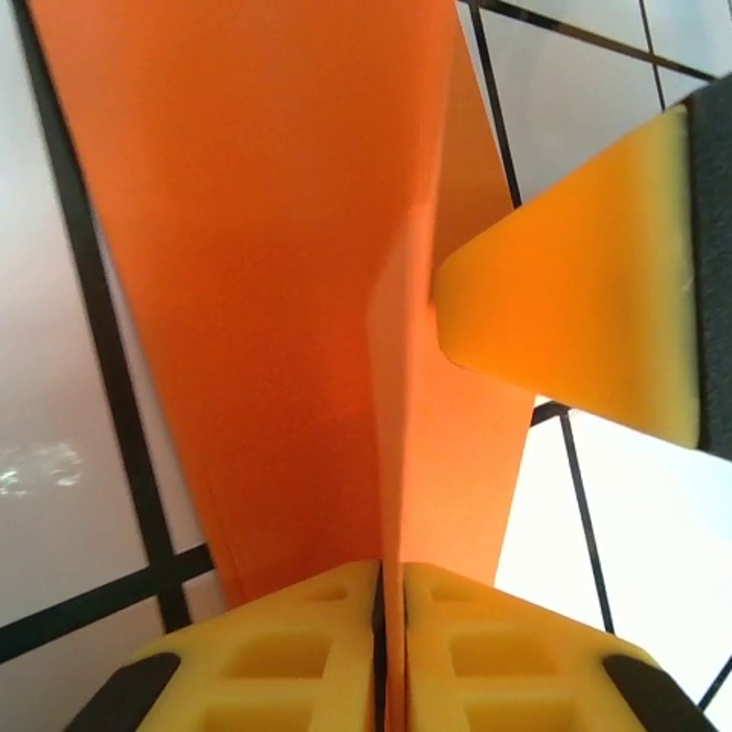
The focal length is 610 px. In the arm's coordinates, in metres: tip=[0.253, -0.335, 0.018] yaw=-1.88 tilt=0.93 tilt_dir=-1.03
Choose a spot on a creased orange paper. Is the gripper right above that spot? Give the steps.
Creased orange paper: at (264, 260)
Spot straight below the gripper: (352, 581)
Error right in the picture ≈ -0.020 m
Error up in the picture ≈ 0.051 m
Picture right, in the arm's axes = (cos(yaw), sin(yaw)) = (cos(-1.88), sin(-1.88)) = (-0.304, -0.953)
Picture up, in the arm's axes = (-sin(yaw), cos(yaw)) = (0.953, -0.304)
Move = error right · picture right + error up · picture up = -0.020 · (-0.304, -0.953) + 0.051 · (0.953, -0.304) = (0.055, 0.004) m
Goal = tip + move = (0.253, -0.335) + (0.055, 0.004) = (0.308, -0.331) m
Length of the move = √(0.055² + 0.004²) = 0.055 m
Lined up (within 0.02 m)? 0.055 ≥ 0.02, so no
